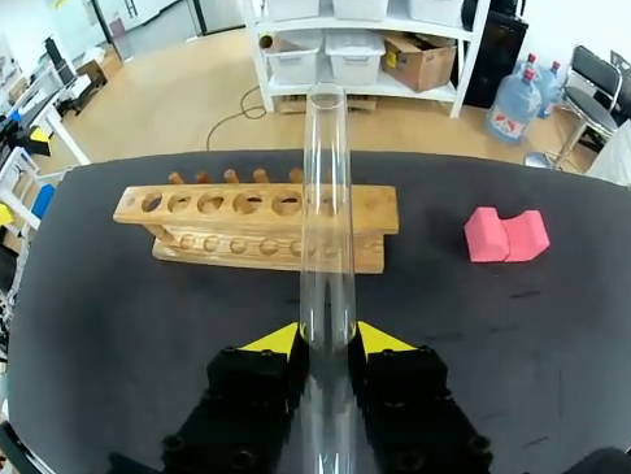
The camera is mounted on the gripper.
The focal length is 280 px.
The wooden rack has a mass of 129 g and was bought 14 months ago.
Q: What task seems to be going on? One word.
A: Placing
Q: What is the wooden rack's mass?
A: 129 g
Q: Now determine: the test tube seen at (326, 222) or the pink block seen at (512, 231), which is farther from the camera?
A: Of the pair the test tube seen at (326, 222) and the pink block seen at (512, 231), the one farther out is the pink block.
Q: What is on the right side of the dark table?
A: A pink block-like object
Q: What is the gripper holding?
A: A clear test tube
